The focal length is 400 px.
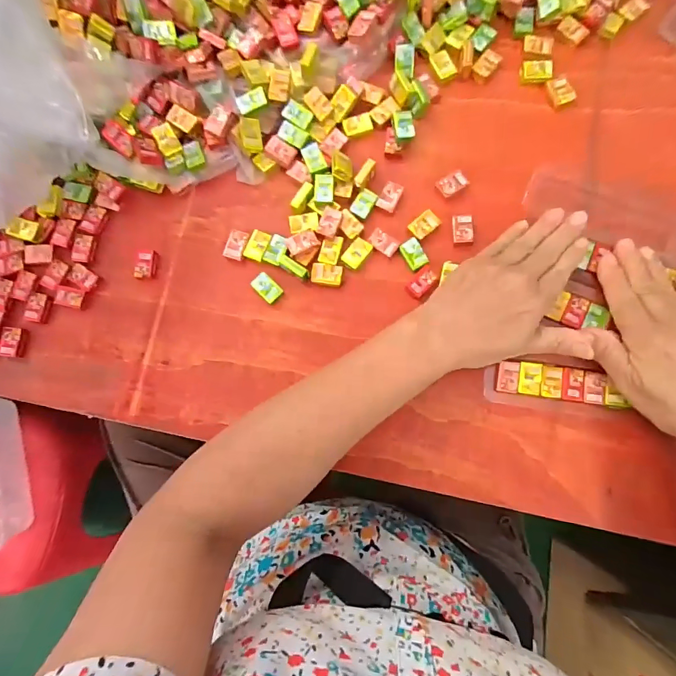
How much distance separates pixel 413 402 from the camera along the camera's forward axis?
328mm

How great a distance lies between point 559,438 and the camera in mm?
321

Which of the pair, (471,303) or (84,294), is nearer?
(471,303)

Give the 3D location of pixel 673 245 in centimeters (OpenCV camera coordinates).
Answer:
(28.2, -7.7, 34.1)

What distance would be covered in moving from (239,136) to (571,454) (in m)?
0.386

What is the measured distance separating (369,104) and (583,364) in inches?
11.51

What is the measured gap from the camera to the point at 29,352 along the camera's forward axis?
354 mm

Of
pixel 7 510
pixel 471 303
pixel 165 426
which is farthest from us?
pixel 7 510

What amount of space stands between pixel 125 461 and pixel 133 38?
16.44 inches

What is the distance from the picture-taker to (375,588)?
29.8 cm

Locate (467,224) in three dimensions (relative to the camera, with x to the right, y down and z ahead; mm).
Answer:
(112, -96, 350)

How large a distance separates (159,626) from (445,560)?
0.242 m

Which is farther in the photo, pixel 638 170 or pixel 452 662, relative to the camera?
pixel 638 170

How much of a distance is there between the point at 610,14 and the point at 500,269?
27.6 centimetres

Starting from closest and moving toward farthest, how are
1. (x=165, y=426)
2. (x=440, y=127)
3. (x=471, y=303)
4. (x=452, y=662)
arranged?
1. (x=452, y=662)
2. (x=471, y=303)
3. (x=165, y=426)
4. (x=440, y=127)

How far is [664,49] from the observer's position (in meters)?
0.373

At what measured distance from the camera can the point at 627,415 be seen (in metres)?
0.320

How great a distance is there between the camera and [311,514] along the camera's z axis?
40.1cm

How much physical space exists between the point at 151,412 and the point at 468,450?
0.880ft

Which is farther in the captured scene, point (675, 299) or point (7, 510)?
point (7, 510)

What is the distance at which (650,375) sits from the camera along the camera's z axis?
0.930ft

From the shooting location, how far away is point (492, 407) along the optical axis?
327 mm

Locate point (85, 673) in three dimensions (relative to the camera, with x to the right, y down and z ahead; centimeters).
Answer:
(-10.3, 13.8, 15.7)
